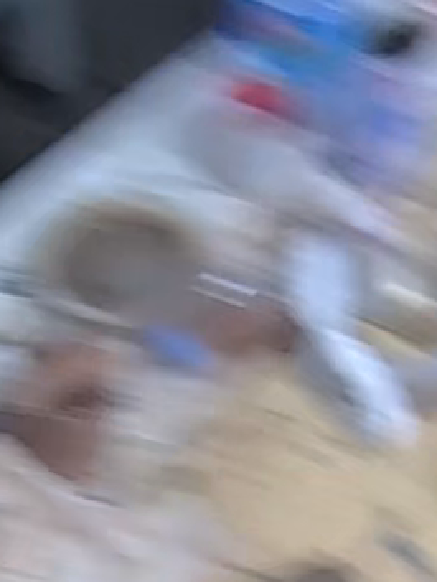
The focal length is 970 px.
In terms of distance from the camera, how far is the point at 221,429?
638 millimetres

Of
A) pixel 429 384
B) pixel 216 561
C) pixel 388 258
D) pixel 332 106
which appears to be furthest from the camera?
pixel 332 106

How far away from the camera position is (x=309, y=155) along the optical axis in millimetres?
817

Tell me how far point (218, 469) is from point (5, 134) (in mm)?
1775

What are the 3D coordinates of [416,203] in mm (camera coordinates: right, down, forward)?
(153, -66, 774)

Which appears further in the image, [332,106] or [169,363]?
[332,106]

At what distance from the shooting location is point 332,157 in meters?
0.817

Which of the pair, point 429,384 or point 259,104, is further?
point 259,104

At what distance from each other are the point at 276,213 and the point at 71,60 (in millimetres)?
1640

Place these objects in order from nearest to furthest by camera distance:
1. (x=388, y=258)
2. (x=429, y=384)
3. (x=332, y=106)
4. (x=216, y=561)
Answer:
1. (x=216, y=561)
2. (x=429, y=384)
3. (x=388, y=258)
4. (x=332, y=106)

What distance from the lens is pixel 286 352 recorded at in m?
0.669

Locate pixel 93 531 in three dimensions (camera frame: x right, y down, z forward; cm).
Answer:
(-7.7, 14.7, 58.1)

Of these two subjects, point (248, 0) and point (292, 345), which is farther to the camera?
point (248, 0)

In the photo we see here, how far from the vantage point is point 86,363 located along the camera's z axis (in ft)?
1.950

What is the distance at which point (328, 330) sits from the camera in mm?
659

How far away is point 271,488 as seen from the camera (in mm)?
608

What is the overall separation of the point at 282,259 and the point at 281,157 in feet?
0.441

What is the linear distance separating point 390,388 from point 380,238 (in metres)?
0.169

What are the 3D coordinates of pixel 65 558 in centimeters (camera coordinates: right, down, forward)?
(-9.2, 16.0, 56.7)

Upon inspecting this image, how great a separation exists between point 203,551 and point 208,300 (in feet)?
0.638

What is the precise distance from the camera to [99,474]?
2.013 feet

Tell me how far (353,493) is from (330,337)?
0.355ft

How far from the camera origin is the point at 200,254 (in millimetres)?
725
